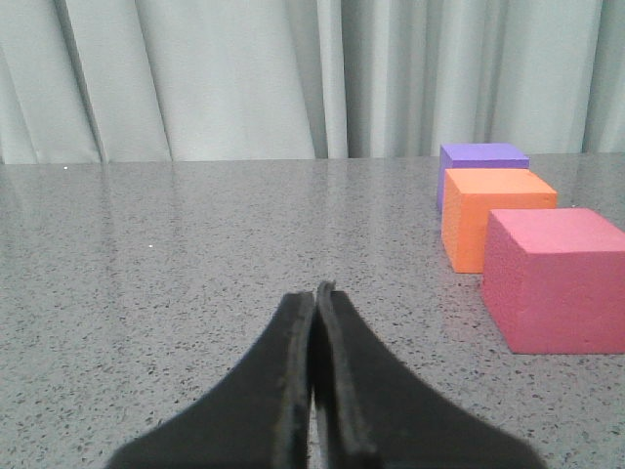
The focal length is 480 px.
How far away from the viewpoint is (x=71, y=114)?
2.088ft

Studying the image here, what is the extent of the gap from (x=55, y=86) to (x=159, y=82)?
13.0 cm

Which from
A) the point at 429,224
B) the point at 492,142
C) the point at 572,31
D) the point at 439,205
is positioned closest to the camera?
the point at 429,224

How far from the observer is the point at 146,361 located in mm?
257

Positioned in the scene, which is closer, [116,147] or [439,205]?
[439,205]

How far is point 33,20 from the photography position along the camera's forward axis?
587mm

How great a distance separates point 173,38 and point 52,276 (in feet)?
1.235

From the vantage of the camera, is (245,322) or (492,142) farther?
(492,142)

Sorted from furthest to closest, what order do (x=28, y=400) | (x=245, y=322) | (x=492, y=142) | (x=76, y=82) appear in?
(x=492, y=142) > (x=76, y=82) > (x=245, y=322) > (x=28, y=400)

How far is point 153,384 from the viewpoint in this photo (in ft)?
0.788

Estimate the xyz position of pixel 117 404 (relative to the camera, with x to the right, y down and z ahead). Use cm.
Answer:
(-9.2, 9.0, 22.8)

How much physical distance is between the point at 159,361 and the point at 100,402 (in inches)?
1.39

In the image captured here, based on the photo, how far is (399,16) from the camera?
23.81 inches

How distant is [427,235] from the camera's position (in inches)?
15.75

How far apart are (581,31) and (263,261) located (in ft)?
1.610

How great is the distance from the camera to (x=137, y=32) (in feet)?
1.962

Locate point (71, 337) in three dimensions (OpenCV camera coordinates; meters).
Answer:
(-0.140, 0.072, 0.280)

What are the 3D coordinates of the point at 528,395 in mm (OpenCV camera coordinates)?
(100, 85, 225)

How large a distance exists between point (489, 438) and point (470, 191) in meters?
0.274

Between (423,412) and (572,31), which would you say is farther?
(572,31)

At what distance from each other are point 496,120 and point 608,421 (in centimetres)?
52.4

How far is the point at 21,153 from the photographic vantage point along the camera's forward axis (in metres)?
0.662

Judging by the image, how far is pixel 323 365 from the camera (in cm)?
9.6
